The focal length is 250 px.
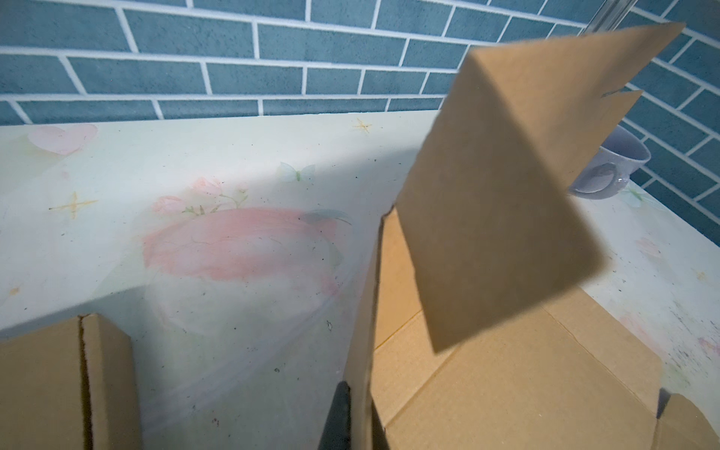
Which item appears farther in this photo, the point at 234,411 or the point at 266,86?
the point at 266,86

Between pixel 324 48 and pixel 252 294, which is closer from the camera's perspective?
pixel 252 294

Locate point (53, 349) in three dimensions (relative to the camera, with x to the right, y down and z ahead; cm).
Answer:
(-14.9, 4.8, 12.6)

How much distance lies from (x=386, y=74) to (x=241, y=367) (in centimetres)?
43.1

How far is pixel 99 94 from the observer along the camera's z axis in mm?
289

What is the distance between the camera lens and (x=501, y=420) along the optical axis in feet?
0.607

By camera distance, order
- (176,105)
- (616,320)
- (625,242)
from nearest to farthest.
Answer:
(616,320), (176,105), (625,242)

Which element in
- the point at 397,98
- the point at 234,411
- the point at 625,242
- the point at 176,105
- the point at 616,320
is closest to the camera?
the point at 234,411

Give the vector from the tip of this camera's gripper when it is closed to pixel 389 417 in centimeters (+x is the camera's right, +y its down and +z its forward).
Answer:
(2.8, 5.8, 7.8)

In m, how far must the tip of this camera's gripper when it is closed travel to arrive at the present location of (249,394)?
0.107

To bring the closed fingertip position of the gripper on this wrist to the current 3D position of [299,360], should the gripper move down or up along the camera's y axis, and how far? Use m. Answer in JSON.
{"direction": "down", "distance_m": 0.028}

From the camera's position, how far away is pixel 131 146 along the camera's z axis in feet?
0.881

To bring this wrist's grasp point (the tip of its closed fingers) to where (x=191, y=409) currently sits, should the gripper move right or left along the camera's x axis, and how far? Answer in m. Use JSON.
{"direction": "left", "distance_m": 0.098}

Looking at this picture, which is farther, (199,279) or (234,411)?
(199,279)

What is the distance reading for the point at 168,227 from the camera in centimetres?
22.5

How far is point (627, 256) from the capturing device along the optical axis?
33.3cm

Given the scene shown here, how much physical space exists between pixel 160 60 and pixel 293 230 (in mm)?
247

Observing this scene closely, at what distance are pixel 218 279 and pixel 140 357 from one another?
67 millimetres

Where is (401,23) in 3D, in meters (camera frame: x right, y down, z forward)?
(0.073, -0.295, 0.359)

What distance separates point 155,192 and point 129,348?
143 mm

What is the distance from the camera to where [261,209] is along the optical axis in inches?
10.08

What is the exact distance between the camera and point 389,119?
0.406 m

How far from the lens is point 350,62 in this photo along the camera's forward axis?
1.218ft

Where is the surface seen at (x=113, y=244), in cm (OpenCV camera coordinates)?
(-19.4, -0.2, 20.7)

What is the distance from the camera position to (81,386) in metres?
0.121

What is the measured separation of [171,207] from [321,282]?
0.513ft

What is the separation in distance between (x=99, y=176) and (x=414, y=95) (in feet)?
1.516
